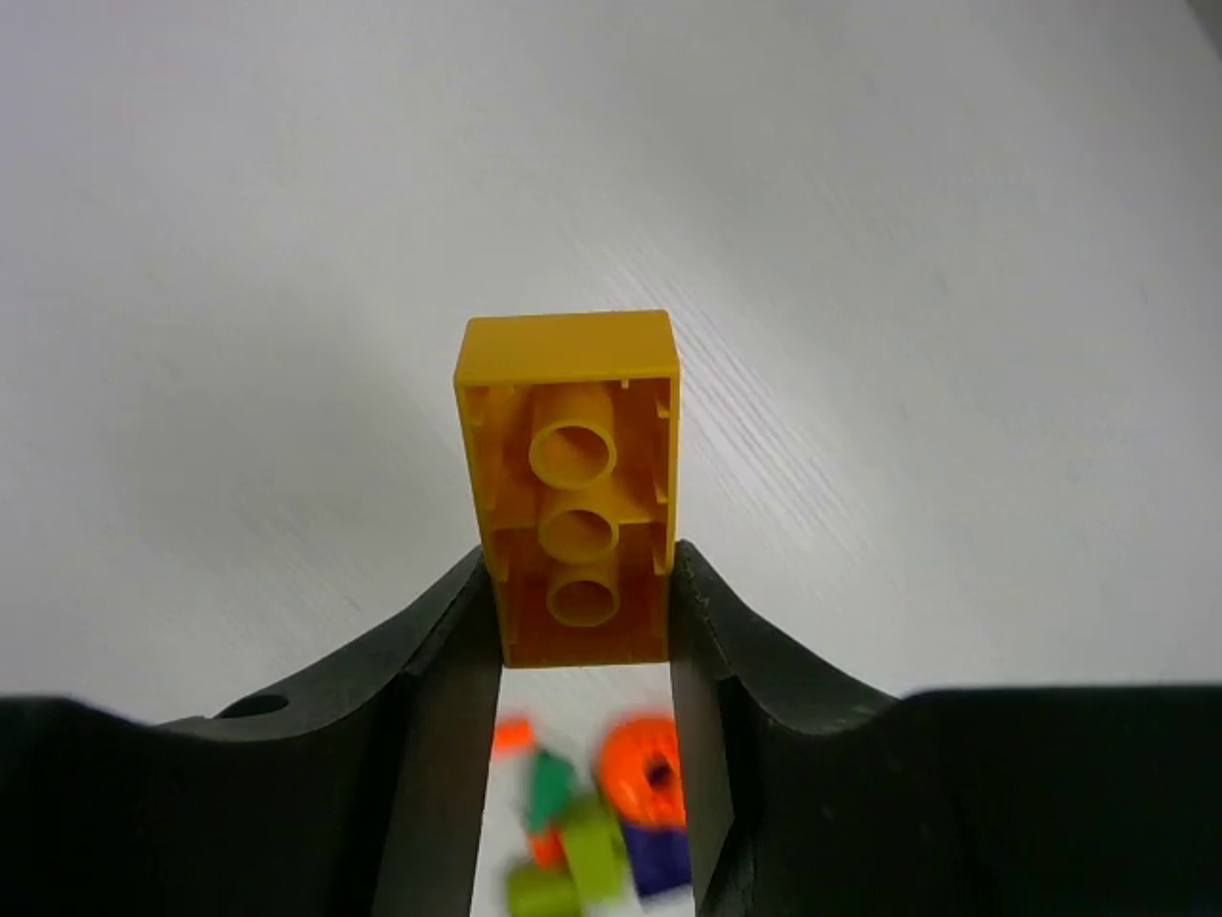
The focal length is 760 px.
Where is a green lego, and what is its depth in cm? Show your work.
Pixel: (592, 839)
Endpoints: (566, 855), (624, 841)
Size in pixels = √((624 − 566)² + (855 − 841)²) = 60 px
True size ≈ 2.5 cm
Distance from the camera = focal length × true size ÷ size in pixels = 760 × 2.5 ÷ 60 = 31.7 cm
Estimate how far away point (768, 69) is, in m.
0.319
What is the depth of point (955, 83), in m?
0.328
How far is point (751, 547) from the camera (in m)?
0.337
